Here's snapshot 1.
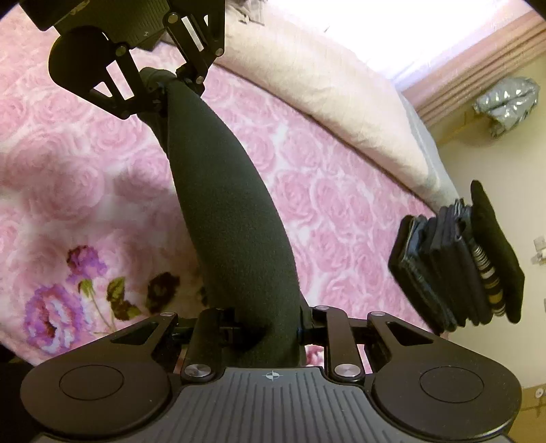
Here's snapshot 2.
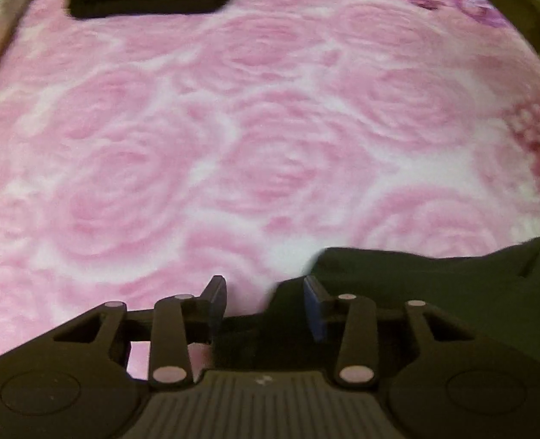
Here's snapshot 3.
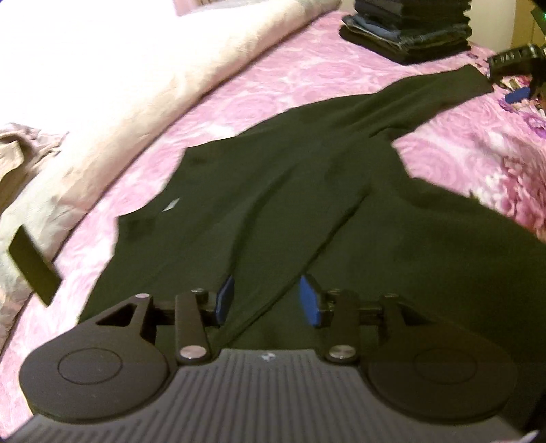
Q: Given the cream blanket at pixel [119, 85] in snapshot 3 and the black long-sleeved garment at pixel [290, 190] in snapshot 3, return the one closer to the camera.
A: the black long-sleeved garment
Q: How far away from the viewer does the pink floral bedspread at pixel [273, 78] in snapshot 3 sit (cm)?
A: 49.5 cm
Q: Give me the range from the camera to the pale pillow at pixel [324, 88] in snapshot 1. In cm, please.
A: 62.5 cm
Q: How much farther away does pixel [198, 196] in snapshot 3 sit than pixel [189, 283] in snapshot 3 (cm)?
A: 7.5 cm
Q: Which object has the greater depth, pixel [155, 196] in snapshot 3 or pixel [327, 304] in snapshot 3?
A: pixel [155, 196] in snapshot 3
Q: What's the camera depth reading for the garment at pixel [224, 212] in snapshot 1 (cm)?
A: 10.2 cm
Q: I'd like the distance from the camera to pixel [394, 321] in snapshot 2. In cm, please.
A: 8.9 cm
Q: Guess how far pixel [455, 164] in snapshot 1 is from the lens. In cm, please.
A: 185.7 cm
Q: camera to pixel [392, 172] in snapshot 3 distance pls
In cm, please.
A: 28.5 cm
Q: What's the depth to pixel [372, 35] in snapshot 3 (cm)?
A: 46.3 cm
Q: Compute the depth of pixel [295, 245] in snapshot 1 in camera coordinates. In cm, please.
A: 46.9 cm
